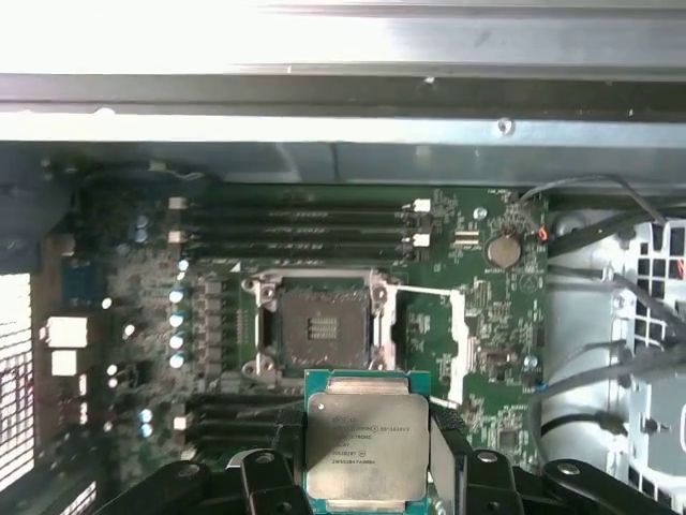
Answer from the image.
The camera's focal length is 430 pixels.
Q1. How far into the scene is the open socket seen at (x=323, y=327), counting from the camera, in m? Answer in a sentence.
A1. The range from the camera to the open socket seen at (x=323, y=327) is 0.271 m.

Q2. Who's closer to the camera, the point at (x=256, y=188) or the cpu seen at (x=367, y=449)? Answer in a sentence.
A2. Weighing the point at (x=256, y=188) against the cpu seen at (x=367, y=449) for camera distance, the nearer is the cpu seen at (x=367, y=449).

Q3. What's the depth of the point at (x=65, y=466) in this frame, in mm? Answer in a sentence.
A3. The range from the camera to the point at (x=65, y=466) is 257 mm.

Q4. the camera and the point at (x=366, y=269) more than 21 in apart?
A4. no

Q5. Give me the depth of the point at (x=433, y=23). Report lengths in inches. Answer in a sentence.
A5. In this image, the depth of the point at (x=433, y=23) is roughly 11.4 in.

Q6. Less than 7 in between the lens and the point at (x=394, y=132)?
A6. yes

